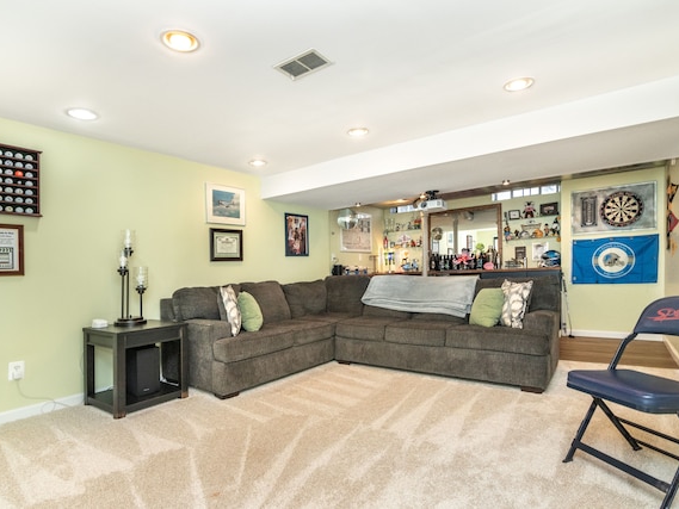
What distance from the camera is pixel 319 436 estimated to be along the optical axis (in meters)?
2.37

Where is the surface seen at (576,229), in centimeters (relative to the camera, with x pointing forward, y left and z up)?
(558, -328, 35)

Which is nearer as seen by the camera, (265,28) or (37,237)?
(265,28)

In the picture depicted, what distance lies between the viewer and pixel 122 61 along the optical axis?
80.3 inches

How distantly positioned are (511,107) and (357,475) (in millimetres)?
2524

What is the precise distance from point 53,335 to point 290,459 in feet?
7.07

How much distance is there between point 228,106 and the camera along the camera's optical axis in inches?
105

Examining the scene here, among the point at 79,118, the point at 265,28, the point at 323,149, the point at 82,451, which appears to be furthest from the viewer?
the point at 323,149

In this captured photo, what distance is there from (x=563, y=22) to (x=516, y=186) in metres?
4.29

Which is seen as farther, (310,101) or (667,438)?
(310,101)

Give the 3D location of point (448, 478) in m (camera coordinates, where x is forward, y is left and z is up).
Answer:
(1.91, -0.52, -1.07)

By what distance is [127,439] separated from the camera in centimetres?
239

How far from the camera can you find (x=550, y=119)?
2816 millimetres

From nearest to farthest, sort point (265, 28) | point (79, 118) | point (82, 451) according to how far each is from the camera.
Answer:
point (265, 28)
point (82, 451)
point (79, 118)

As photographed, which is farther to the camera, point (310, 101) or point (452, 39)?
point (310, 101)

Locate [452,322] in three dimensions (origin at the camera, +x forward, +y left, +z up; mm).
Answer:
(3933, -1109, -667)

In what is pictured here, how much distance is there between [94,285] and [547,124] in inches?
145

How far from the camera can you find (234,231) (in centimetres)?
439

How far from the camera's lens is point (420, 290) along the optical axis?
437 centimetres

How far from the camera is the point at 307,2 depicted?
5.39 ft

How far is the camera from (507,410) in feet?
9.14

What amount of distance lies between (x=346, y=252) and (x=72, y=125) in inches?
156

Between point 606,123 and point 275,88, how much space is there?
7.03ft
